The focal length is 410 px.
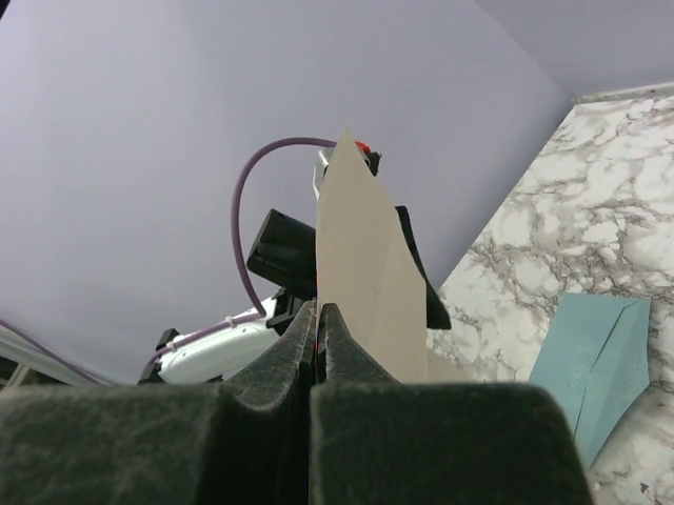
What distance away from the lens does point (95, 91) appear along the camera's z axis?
0.71 meters

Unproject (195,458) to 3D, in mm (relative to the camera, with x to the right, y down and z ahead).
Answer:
(-11, 16, 32)

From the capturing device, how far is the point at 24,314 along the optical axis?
30.66 inches

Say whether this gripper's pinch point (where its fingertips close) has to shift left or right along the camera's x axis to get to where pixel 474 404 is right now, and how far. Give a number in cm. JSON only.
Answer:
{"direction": "right", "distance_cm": 1.6}

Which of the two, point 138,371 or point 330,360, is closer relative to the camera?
point 330,360

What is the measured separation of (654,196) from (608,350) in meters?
0.24

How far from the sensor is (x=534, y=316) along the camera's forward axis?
63.8 cm

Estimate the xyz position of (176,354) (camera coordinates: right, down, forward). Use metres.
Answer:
(-0.210, 0.126, 0.527)

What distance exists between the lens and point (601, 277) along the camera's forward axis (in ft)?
1.89

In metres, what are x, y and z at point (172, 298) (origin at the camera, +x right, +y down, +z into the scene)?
(-0.336, 0.086, 0.824)

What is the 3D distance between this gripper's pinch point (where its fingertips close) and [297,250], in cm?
27.5

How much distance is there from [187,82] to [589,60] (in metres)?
0.73

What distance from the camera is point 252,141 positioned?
78.2 cm

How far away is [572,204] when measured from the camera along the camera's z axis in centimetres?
69.6

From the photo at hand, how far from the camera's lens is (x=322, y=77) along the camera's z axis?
2.553ft

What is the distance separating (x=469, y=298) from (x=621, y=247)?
28.2cm

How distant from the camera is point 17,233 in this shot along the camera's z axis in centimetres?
74.0

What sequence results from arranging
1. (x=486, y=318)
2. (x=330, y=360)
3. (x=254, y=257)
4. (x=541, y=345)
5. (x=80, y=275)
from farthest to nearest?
(x=80, y=275), (x=486, y=318), (x=541, y=345), (x=254, y=257), (x=330, y=360)

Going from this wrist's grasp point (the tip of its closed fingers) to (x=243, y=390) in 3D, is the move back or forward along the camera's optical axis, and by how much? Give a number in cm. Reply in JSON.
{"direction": "back", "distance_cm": 7.7}

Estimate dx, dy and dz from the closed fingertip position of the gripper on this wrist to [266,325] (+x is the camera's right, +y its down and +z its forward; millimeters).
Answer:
(-79, 62, 330)

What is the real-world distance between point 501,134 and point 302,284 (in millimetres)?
653

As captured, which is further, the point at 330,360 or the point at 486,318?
the point at 486,318

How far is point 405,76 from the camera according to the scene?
80.8 cm

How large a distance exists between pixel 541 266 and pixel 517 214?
16.2 centimetres

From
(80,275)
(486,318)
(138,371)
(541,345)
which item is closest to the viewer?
(541,345)

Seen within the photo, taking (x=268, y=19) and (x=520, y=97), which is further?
(x=520, y=97)

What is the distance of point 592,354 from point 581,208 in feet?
0.86
